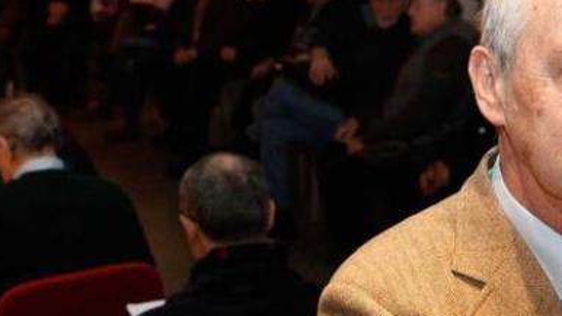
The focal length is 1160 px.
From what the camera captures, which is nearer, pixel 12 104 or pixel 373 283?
pixel 373 283

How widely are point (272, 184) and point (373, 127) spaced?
107cm

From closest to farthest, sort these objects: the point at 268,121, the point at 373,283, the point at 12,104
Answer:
1. the point at 373,283
2. the point at 12,104
3. the point at 268,121

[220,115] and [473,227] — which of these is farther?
[220,115]

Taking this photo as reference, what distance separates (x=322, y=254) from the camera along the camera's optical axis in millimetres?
6132

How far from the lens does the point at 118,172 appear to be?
812 cm

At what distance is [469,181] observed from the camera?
4.41 ft

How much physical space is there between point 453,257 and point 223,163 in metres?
1.84

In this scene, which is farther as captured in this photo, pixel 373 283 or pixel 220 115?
pixel 220 115

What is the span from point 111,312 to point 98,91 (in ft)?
24.1

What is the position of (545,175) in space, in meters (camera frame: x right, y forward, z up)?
(0.28, 1.22, -0.02)

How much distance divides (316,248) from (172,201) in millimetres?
1384

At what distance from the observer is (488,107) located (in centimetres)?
129

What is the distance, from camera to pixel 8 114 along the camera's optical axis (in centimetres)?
393

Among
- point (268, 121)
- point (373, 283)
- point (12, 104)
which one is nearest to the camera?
point (373, 283)

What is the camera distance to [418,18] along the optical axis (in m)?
5.55

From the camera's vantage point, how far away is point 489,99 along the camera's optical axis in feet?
4.20

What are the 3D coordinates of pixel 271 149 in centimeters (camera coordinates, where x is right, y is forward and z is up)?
(-5, 645, 5)

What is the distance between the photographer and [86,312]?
334 cm

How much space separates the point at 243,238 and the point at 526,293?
5.77 feet

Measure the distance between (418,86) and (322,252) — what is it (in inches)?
50.7

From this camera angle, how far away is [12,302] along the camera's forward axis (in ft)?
10.6

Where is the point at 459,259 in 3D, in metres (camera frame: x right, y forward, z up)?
(0.19, 1.25, -0.11)
